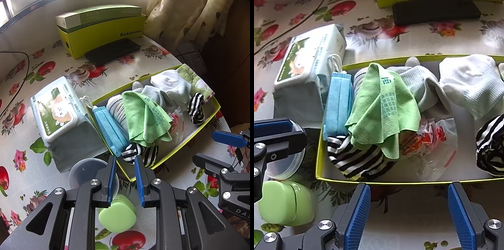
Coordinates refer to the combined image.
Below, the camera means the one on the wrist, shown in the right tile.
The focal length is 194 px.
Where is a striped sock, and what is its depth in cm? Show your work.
Pixel: (358, 159)
Endpoints: (327, 148), (386, 172)
Size in pixels = √((386 - 327)² + (172 - 148)²) = 64 px
Actual size ≈ 7.1 cm
Distance = focal length · actual size / size in pixels = 194 · 7.1 / 64 = 21.5 cm
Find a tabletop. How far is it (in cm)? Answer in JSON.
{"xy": [408, 241], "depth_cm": 19.2}
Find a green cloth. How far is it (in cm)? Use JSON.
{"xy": [383, 109], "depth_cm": 17.2}
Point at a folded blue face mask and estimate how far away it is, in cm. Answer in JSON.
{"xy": [338, 103], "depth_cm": 21.3}
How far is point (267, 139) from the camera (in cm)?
11.3
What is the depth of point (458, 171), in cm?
20.1
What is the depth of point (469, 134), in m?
0.212
